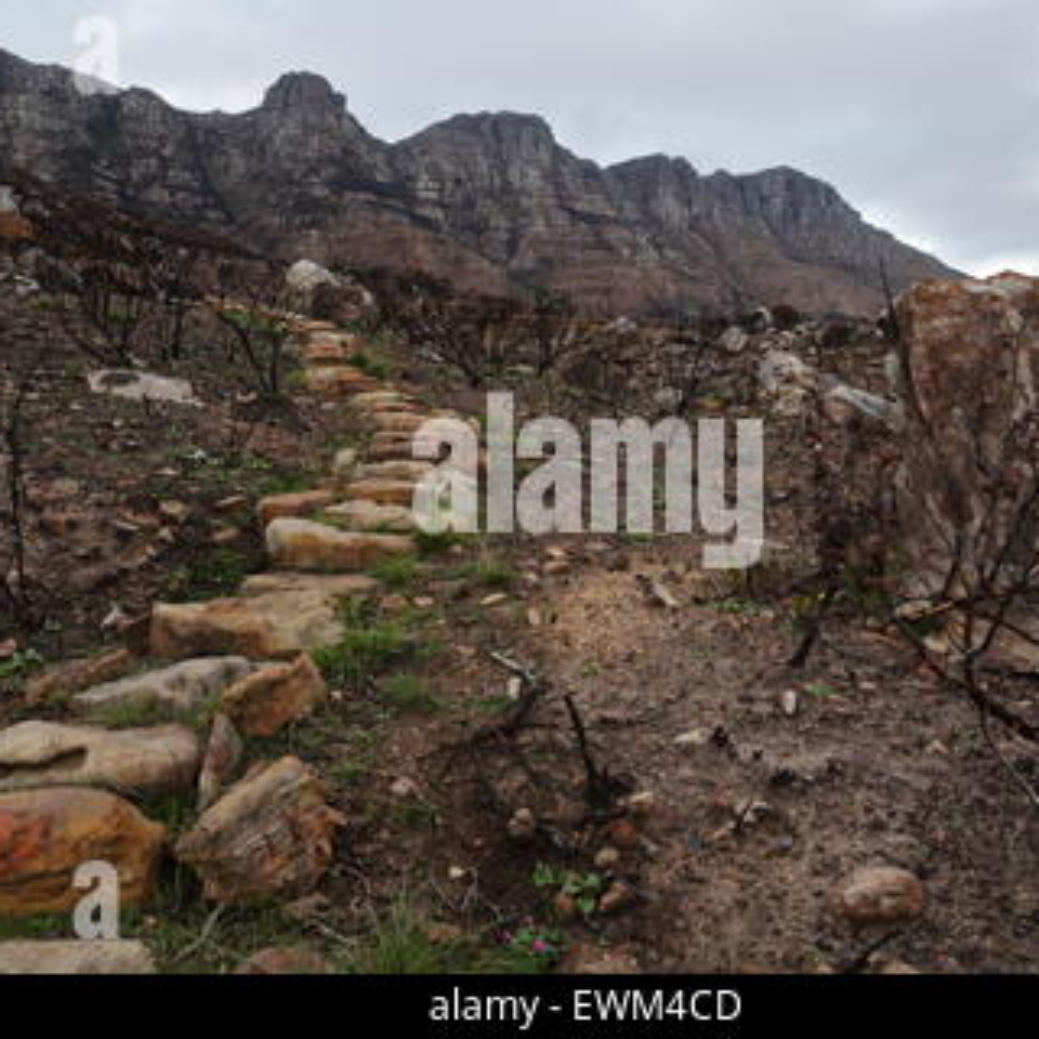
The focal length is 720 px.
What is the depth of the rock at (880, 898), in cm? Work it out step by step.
Edges: (835, 897), (926, 892)
Real span ≈ 24.4 cm
Apparent span = √((926 - 835)² + (897 - 892)²) = 91 px
Distance = focal length × real span / apparent span = 720 × 24.4 / 91 = 193.1 cm
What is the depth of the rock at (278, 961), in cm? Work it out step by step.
Edges: (235, 968), (334, 967)
Real span ≈ 24.3 cm
Apparent span = √((334 - 235)² + (968 - 967)²) = 99 px
Distance = focal length × real span / apparent span = 720 × 24.3 / 99 = 176.7 cm
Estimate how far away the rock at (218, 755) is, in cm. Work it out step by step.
Edges: (225, 713), (202, 810)
Real span ≈ 33.4 cm
Apparent span = √((225 - 202)² + (810 - 713)²) = 100 px
Distance = focal length × real span / apparent span = 720 × 33.4 / 100 = 240.5 cm
